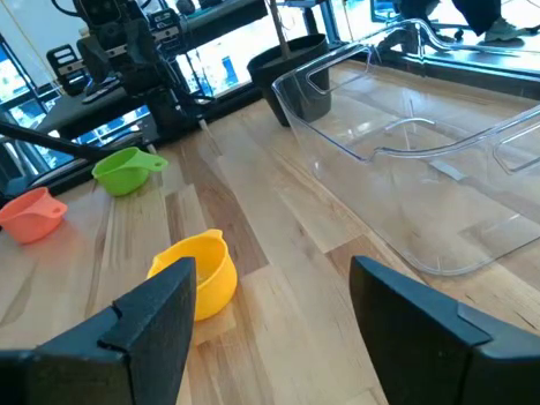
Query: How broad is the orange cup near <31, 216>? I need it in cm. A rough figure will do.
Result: I'd say 8 cm.
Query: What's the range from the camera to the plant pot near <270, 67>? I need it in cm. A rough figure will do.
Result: It's roughly 50 cm from the lens.
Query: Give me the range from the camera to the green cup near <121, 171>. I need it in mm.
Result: Roughly 550 mm.
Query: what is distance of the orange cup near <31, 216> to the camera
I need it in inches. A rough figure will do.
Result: The depth is 22 in.
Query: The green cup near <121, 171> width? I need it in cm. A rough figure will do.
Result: I'd say 9 cm.
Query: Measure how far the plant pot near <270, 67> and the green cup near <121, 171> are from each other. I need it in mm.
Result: Estimated: 259 mm.
